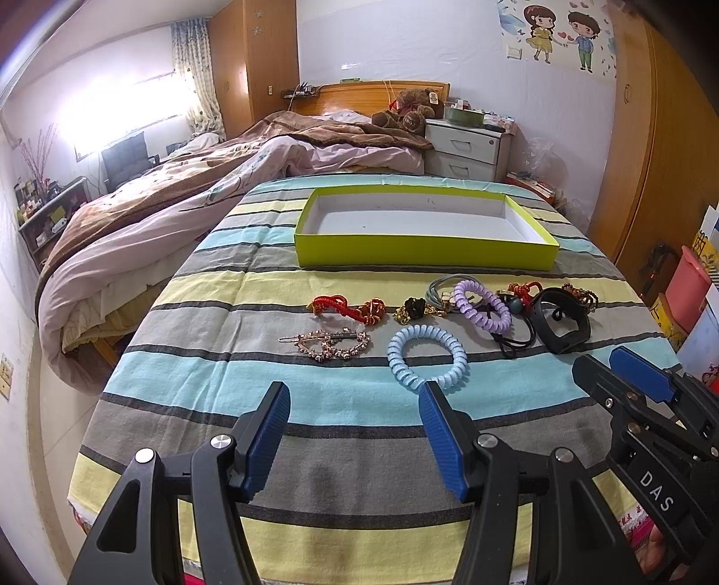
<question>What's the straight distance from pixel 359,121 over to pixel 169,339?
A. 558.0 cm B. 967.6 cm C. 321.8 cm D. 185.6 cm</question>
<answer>D</answer>
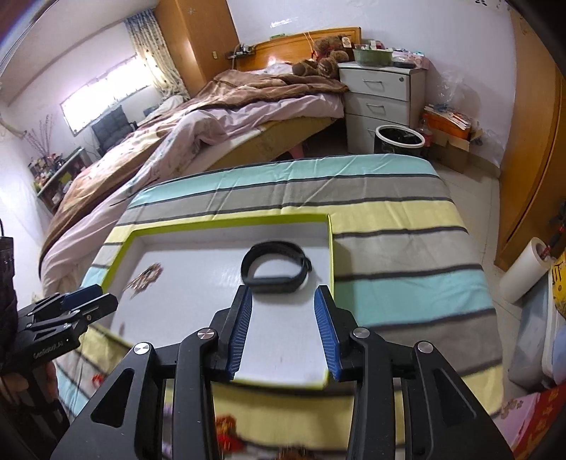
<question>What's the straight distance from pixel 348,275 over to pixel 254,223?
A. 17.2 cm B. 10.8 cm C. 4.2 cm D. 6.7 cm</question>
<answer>B</answer>
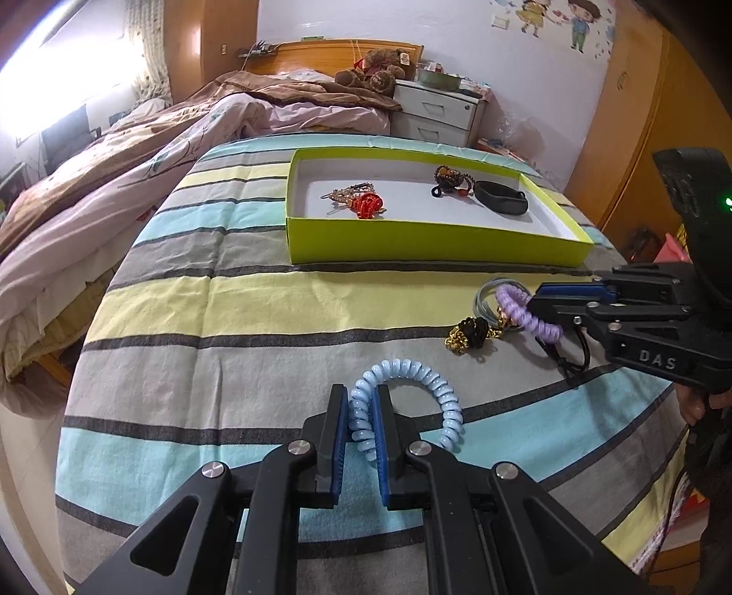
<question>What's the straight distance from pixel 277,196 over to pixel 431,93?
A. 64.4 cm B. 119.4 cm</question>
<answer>B</answer>
